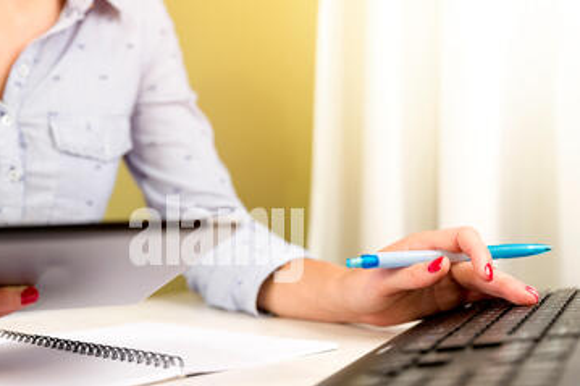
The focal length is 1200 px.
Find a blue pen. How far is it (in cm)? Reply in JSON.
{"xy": [435, 254], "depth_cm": 89.4}
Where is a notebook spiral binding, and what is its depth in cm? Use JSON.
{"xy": [96, 349], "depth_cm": 82.3}
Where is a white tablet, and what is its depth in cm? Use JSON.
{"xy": [65, 259], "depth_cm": 69.5}
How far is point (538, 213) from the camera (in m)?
1.16
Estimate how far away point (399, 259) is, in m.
0.88
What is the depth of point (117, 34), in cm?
118.8
